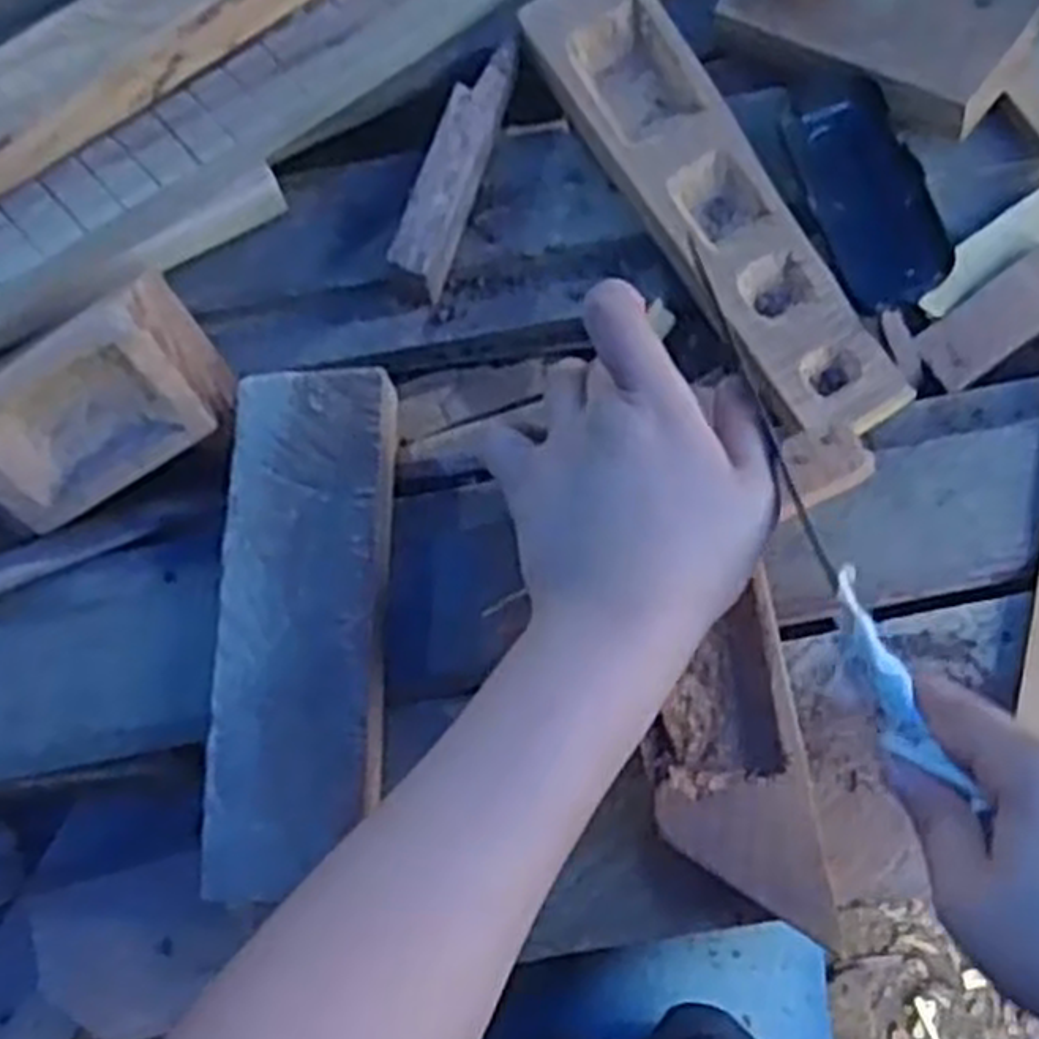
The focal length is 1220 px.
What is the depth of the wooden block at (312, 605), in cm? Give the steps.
Edge pixels: (299, 371), (272, 905)
True size ~ 22.1 cm
Apparent size = sqrt((299 - 272)**2 + (905 - 371)**2) = 535 px
Depth = focal length * true size / apparent size = 1220 * 22.1 / 535 = 50.4 cm
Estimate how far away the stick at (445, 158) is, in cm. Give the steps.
Edge pixels: (512, 39), (418, 298)
True size ~ 12.8 cm
Apparent size = sqrt((512 - 418)**2 + (298 - 39)**2) = 276 px
Depth = focal length * true size / apparent size = 1220 * 12.8 / 276 = 56.6 cm
